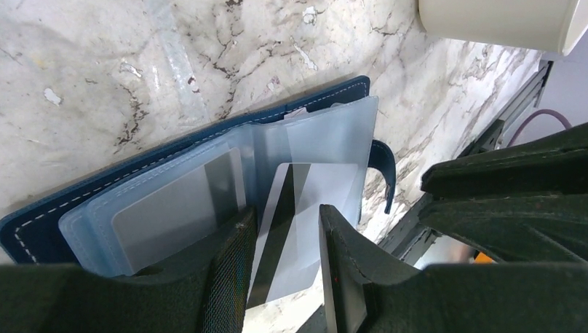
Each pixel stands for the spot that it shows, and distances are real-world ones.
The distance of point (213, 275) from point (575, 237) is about 124 millimeters.
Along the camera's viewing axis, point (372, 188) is 242 millimeters out.
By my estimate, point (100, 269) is 98 millimeters from the camera.
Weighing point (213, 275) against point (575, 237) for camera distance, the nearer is point (213, 275).
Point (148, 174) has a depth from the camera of 104 millimeters.
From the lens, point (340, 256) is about 86 millimeters away.
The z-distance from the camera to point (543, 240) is 113 millimeters.
